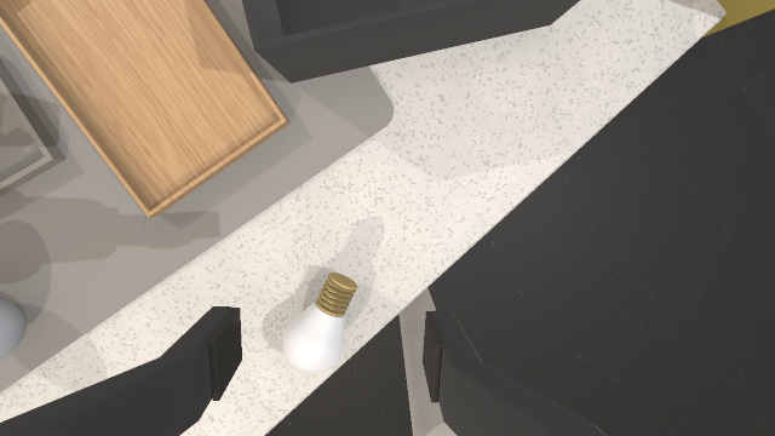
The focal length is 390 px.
where's the tray at column 149, row 87 from the tool tip, lateral vertical and depth
A rough figure will do.
16 cm left, 10 cm up and 21 cm forward

The bulb — depth? A rough figure will do.
around 29 cm

Is the TCP nearer point column 34, row 62 or point column 217, row 292?
point column 217, row 292

Tell me whether the bulb sits left of the fingers.
yes

Tell me the distance from the camera to point column 371, row 130. A rough figure will do.
around 31 cm

left or right for point column 371, row 130
right

how about point column 371, row 130, up or down from the gripper's centerline in the gripper cam?
up

